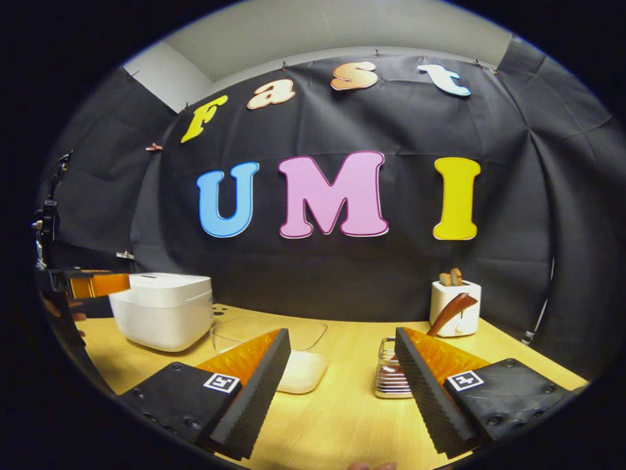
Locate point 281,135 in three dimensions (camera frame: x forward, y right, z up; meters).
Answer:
(0.739, -0.139, 0.447)

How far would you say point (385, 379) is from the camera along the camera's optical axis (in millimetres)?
216

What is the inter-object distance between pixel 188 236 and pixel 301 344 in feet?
2.369

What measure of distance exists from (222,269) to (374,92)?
3.438 ft

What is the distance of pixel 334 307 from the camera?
722 mm

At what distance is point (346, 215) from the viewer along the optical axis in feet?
2.202

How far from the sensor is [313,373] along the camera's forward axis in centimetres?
28.9

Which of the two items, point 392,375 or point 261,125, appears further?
point 261,125

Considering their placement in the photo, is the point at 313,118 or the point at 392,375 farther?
the point at 313,118

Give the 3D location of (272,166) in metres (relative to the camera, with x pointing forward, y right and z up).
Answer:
(0.739, -0.157, 0.292)

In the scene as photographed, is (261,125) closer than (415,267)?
No

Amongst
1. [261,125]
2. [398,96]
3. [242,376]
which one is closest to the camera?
[242,376]

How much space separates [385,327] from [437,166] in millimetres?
646

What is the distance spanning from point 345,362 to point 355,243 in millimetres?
422

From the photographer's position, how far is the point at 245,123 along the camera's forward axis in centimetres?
77.9

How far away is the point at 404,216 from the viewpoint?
2.036ft

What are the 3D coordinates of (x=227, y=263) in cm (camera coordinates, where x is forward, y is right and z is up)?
(80.8, -35.6, -12.9)

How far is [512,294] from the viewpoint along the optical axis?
432 mm

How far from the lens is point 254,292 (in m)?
0.805

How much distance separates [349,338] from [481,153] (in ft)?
2.739

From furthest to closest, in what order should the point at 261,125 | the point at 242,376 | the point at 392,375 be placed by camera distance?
the point at 261,125 > the point at 392,375 > the point at 242,376

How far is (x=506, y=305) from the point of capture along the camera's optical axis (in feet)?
1.445

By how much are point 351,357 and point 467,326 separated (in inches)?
12.62
